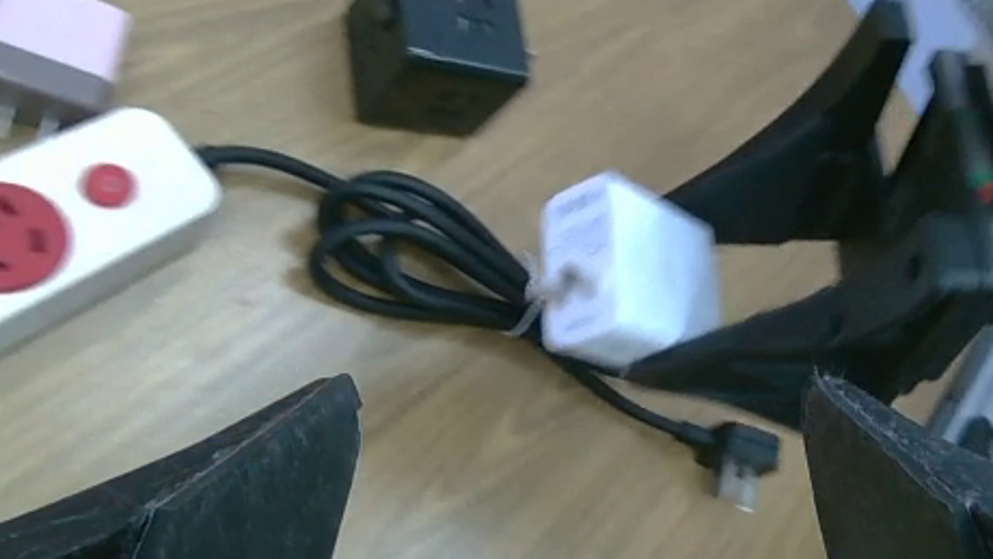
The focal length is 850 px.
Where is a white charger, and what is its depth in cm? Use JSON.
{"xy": [629, 288], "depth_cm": 26.3}
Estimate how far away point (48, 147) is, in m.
0.270
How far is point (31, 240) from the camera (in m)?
0.256
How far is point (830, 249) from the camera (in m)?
0.566
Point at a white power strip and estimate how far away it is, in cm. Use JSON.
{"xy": [48, 227], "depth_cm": 26.1}
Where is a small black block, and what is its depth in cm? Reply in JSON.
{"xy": [437, 37], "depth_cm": 34.1}
